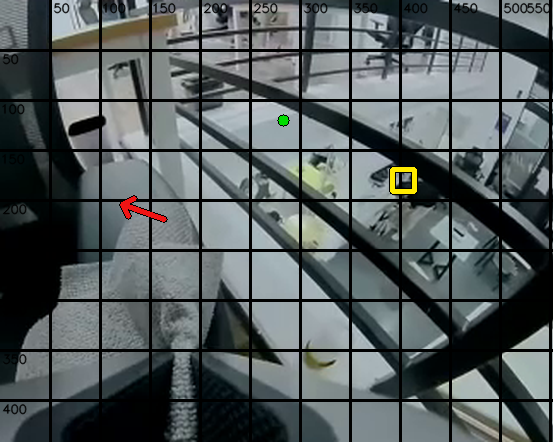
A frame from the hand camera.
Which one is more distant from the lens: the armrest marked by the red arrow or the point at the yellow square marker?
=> the point at the yellow square marker
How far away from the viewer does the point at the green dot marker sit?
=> 160.0 cm
